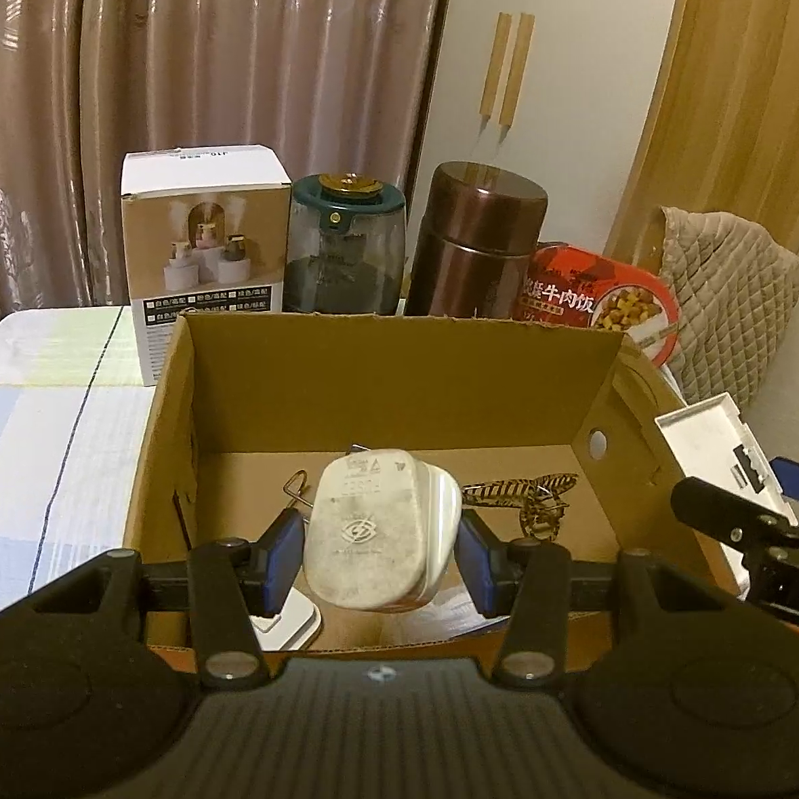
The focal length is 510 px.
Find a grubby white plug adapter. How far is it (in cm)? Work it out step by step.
Pixel: (381, 530)
Edge pixels: (374, 611), (391, 449)
Size in pixels = sqrt((391 - 374)**2 + (611 - 449)**2) = 163 px
True size ~ 4.8 cm
Distance from the camera = focal length * true size / size in pixels = 510 * 4.8 / 163 = 15.0 cm
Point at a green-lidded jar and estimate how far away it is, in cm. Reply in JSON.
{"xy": [344, 245], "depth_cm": 41.3}
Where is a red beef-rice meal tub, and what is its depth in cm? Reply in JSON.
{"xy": [605, 299], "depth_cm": 50.9}
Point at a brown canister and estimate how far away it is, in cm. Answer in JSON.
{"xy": [480, 238], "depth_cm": 42.7}
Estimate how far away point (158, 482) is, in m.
0.222
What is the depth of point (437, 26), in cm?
101.0
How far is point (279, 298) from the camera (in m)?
0.426
